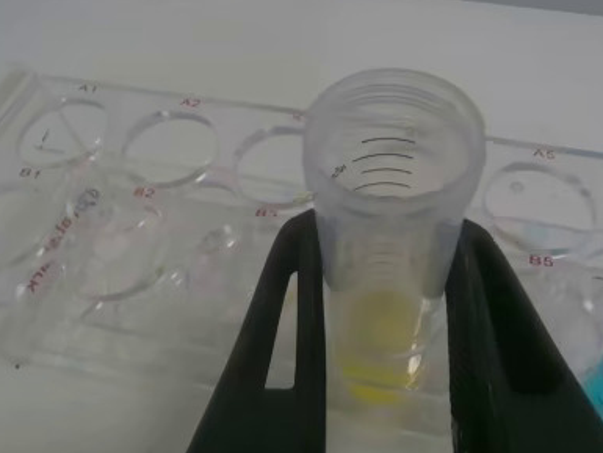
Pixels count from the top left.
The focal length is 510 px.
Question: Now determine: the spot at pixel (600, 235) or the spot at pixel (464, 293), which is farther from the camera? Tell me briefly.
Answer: The spot at pixel (600, 235) is further away.

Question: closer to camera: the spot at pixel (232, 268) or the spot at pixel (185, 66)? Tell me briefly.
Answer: Should be the spot at pixel (232, 268).

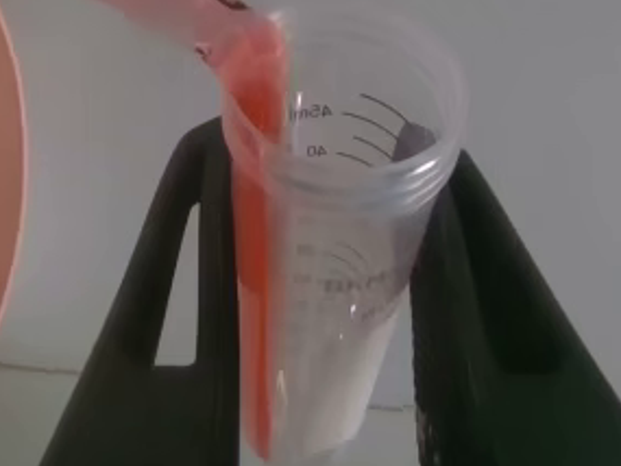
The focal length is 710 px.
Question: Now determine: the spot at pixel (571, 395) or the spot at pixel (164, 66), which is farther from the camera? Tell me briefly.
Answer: The spot at pixel (164, 66) is further away.

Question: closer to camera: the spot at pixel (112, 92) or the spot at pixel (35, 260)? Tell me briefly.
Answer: Should be the spot at pixel (112, 92).

